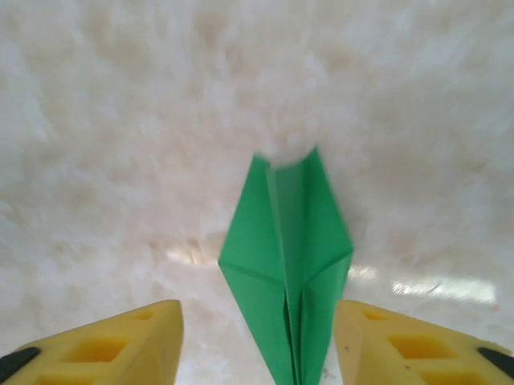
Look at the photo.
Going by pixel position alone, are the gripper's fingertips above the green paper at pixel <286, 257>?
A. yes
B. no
B.

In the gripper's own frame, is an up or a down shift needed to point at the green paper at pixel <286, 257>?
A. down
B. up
A.

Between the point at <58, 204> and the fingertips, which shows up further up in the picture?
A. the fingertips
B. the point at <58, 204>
B.

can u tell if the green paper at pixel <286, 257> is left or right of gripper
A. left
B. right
B.

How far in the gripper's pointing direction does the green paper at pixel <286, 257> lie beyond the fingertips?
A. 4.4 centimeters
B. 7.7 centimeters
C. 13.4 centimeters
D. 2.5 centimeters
C.

